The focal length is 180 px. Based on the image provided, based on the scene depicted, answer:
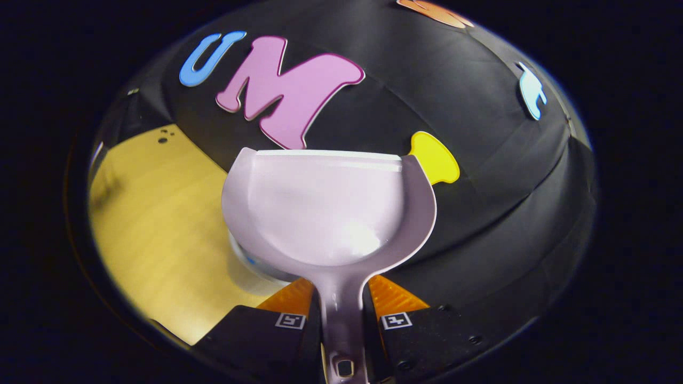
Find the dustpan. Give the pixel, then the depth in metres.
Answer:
(325, 208), 0.174 metres

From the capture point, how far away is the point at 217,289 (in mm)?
297

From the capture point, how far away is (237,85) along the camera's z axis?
0.304 metres

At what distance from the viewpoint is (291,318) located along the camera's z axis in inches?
2.48

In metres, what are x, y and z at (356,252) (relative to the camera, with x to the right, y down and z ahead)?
(0.014, 0.061, 0.156)

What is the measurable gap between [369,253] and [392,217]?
0.049m

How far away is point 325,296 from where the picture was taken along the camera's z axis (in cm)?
9.7

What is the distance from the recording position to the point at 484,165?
30.8 centimetres

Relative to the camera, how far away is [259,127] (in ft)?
1.260

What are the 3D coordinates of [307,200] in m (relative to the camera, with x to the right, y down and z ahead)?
(-0.037, 0.005, 0.176)

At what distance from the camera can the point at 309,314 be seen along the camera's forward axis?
7.4 cm

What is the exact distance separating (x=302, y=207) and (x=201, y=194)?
0.555m

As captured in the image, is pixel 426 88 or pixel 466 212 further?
pixel 466 212

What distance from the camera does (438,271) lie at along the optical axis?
440 mm

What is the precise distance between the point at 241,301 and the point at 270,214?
0.390 meters

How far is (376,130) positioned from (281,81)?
0.859ft

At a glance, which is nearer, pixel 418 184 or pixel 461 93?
pixel 418 184

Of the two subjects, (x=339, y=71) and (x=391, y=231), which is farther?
(x=339, y=71)
